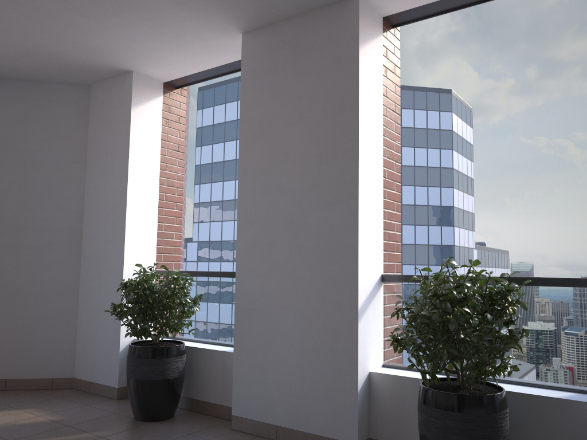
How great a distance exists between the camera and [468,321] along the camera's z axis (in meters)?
2.37

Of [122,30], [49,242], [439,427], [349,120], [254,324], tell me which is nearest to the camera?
[439,427]

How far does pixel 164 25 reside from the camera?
12.3 ft

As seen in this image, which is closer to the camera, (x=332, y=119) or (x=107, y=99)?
(x=332, y=119)

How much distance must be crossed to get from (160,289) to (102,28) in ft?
6.55

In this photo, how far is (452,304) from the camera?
2.35 m

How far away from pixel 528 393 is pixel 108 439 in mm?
2588

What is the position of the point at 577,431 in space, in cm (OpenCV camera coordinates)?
(140, 104, 250)

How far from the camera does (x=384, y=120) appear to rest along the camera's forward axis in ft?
11.6

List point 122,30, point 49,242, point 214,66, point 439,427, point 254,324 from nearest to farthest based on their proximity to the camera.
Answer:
point 439,427, point 254,324, point 122,30, point 214,66, point 49,242

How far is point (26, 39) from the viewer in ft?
13.1

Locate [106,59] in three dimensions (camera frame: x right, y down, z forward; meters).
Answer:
(-1.61, -1.38, 4.36)

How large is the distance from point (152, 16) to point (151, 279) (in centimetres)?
189

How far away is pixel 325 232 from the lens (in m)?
3.27

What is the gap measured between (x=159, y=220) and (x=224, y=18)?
200 centimetres

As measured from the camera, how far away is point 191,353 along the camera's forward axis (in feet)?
13.4

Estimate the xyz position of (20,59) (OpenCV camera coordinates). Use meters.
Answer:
(-2.36, -1.39, 4.39)

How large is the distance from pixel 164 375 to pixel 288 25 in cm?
267

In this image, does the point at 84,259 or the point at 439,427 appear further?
the point at 84,259

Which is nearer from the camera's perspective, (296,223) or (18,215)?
(296,223)

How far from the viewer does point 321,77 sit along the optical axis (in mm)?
3398

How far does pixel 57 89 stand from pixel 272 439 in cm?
380

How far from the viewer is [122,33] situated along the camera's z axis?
3879 mm
